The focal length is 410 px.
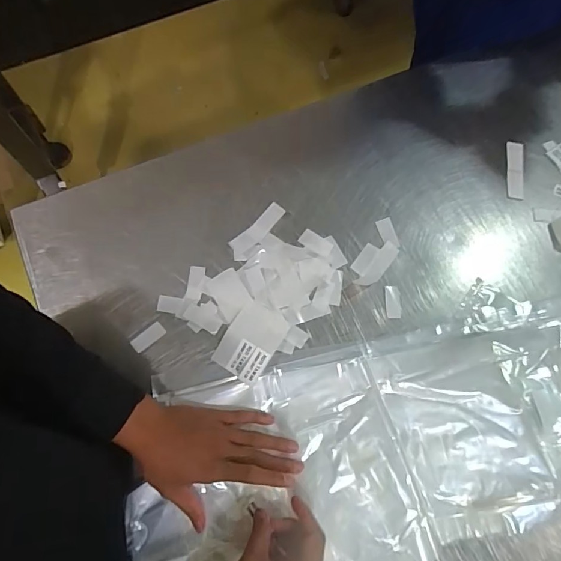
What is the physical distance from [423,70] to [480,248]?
27.9 cm

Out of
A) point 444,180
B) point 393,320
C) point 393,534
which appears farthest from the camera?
point 444,180

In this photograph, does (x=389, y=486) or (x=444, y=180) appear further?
(x=444, y=180)

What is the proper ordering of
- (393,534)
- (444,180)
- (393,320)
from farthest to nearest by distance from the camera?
(444,180)
(393,320)
(393,534)

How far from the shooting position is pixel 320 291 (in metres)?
0.526

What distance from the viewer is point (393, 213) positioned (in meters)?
0.565

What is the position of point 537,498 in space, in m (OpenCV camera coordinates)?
(0.272, 0.232, 0.437)

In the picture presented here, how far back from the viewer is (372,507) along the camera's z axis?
440 millimetres

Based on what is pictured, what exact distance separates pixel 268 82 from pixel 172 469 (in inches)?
58.35

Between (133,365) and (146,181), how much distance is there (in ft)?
0.823

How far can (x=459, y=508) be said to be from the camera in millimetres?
453

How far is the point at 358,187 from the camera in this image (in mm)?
571

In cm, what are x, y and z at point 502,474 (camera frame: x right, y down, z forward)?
(24.3, 21.2, 45.0)

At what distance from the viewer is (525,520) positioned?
1.426 ft

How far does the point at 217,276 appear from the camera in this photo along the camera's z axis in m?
0.526

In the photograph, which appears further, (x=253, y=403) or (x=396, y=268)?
(x=396, y=268)

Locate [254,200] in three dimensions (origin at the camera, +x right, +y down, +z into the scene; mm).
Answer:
(-35, -107, 555)

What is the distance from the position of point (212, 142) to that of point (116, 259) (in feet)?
0.697

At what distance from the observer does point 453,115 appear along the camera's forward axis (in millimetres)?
599

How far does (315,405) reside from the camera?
47.0cm

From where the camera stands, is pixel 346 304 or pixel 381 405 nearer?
pixel 381 405

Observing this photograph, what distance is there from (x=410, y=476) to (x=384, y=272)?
240 millimetres

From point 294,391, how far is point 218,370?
0.094 m
